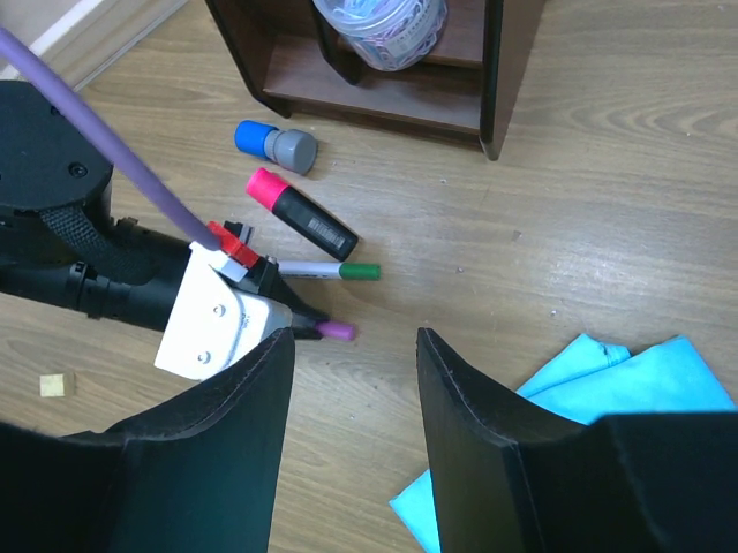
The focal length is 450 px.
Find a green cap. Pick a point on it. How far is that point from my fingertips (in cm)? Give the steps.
Where the fingertips would meet: pixel (353, 338), depth ≈ 14.9 cm
Green cap: pixel (352, 271), depth ≈ 34.8 cm
Forward = object depth − fingertip depth = 34.8 − 14.9 = 19.9 cm
Right of the fingertips ≈ -0.9 cm
Down from the fingertips ≈ -2.5 cm
Distance = √(forward² + right² + down²) = √(19.9² + (-0.9)² + (-2.5)²) = 20.1 cm
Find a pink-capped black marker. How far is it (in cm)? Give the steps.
Position in the image: (268, 187)
Edge pixels: (291, 227), (311, 201)
Size in pixels = √((311 − 291)² + (227 − 201)²) = 33 px
Actual size ≈ 2.7 cm
Distance from the camera = focal length × actual size ÷ size in pixels = 450 × 2.7 ÷ 33 = 36.8 cm
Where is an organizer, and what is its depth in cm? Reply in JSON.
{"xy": [457, 95], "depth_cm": 29.1}
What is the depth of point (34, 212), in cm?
16.7
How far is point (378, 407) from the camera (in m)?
0.347
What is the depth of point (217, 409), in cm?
8.4
